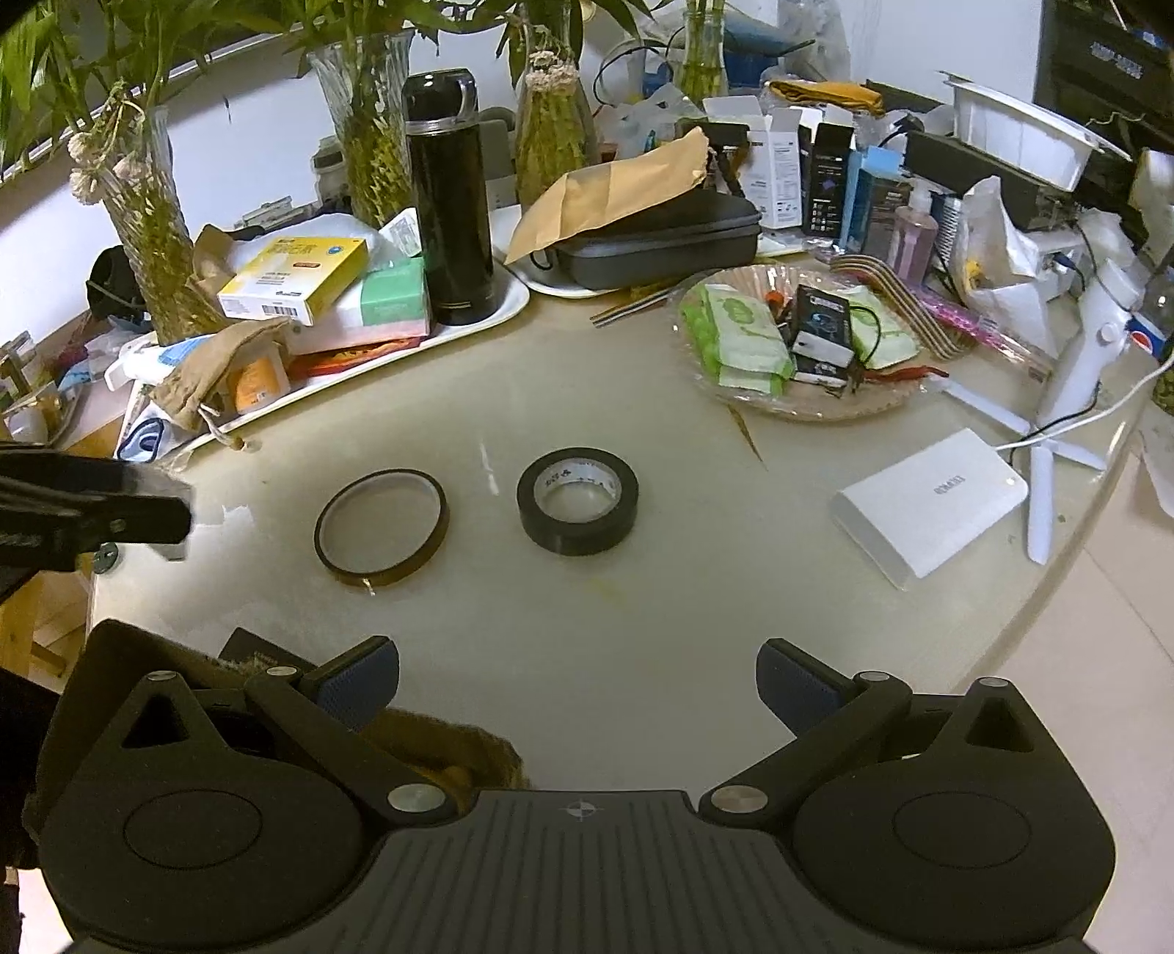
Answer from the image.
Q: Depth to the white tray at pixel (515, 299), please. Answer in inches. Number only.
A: 19.8
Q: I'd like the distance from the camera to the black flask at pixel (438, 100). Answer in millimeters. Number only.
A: 334
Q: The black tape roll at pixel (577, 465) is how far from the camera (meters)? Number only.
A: 0.350
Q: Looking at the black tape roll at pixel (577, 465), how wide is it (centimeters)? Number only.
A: 7.1
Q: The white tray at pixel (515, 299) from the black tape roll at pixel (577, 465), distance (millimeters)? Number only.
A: 240
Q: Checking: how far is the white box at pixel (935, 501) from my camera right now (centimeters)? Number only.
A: 30.7
